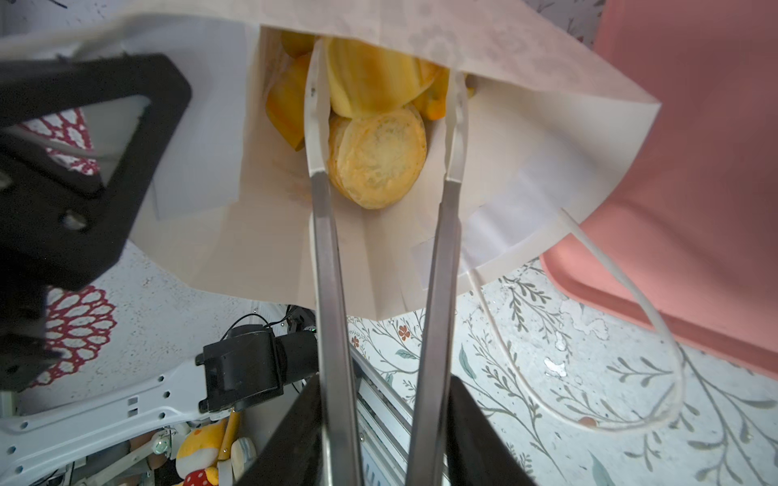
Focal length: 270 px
**If I add a logo on one half, which half makes it overlap the part of the pink tray at 685,223, left or right?
(A) left
(B) right**
(B) right

**To get the pink tray at 685,223 out of the picture by the shortest sideways route, do I slide it left or right?
(A) left
(B) right**
(B) right

